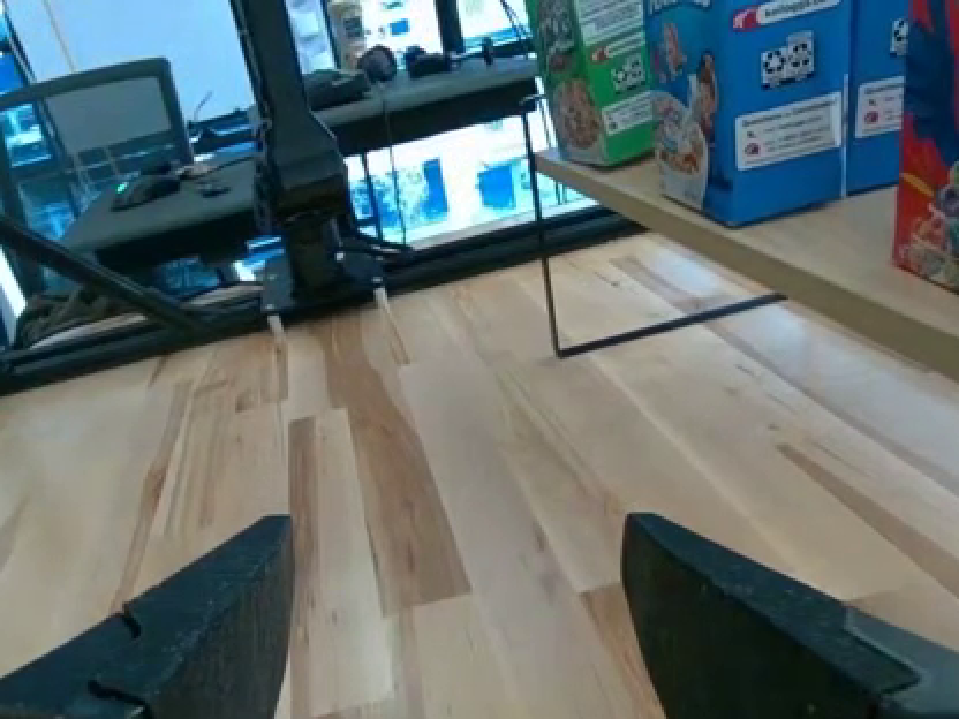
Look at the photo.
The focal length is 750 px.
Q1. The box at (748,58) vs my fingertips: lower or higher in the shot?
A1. In the shot, the box at (748,58) appears higher than the fingertips.

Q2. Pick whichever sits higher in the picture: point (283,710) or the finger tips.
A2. In the picture, the finger tips appear higher than point (283,710).

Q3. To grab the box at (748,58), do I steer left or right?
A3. For the box at (748,58), it's right.

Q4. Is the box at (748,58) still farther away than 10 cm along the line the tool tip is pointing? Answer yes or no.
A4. Yes.

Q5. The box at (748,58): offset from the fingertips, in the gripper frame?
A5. You'd move 10.5 cm right, 8.0 cm up and 17.6 cm forward.

